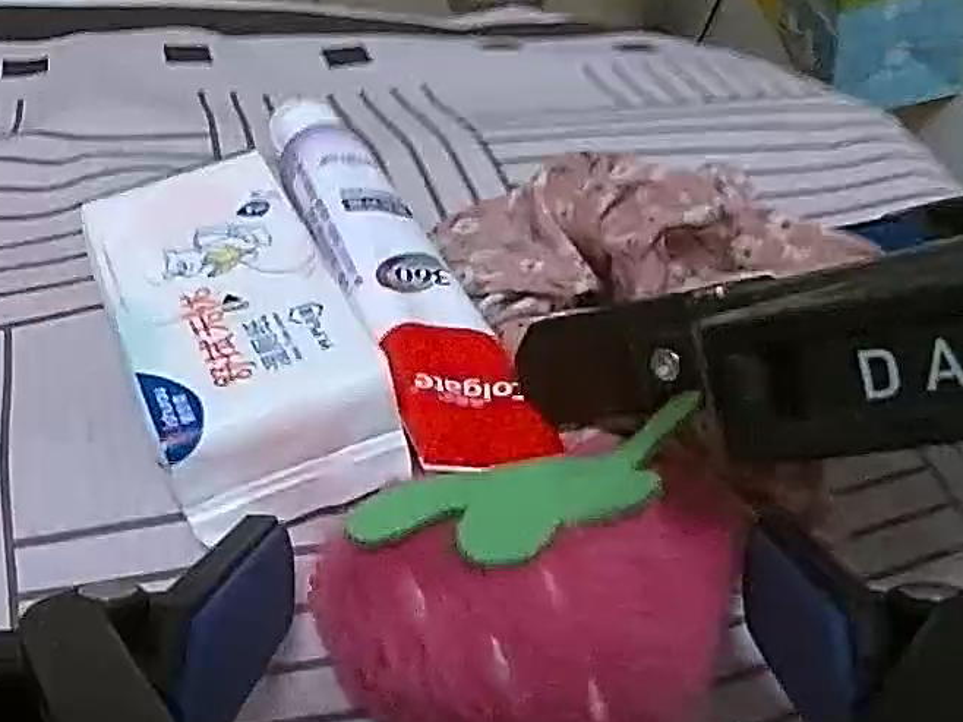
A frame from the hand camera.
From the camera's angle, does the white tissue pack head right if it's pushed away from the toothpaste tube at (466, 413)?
No.
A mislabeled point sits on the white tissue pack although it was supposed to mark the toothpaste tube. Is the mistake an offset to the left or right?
Left.
